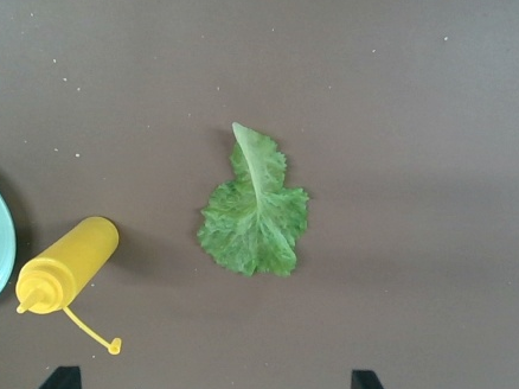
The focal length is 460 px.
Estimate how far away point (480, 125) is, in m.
0.479
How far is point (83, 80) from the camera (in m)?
0.462
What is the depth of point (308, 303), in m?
0.532
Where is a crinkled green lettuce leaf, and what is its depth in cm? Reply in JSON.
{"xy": [255, 211], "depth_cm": 47.9}
